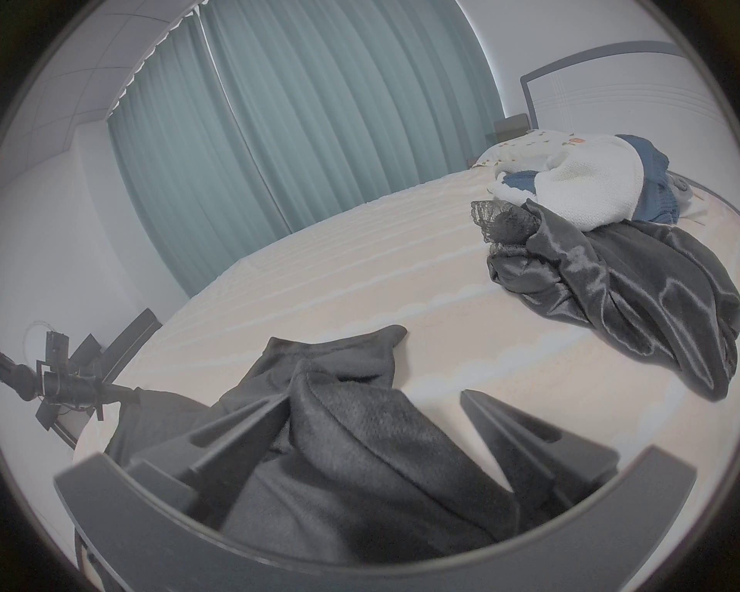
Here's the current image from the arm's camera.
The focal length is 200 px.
Operator: If you measured straight from the point at (268, 315) to the point at (347, 152) with a ruler, what would you get in cm? Just the number.
Robot: 126.6
Operator: quick q: the point at (201, 333) farther from cam than the point at (354, 227)?
Robot: No
Operator: The point at (283, 182) is how far from the camera in cm? Just the number.
Robot: 122.2
Operator: How far from the camera would you say the point at (347, 152) is in cm? Just the number.
Robot: 111.3
Operator: Work out how far the point at (337, 212) is from the camera's viewpoint. Report lengths in cm. Just the number.
Robot: 134.9
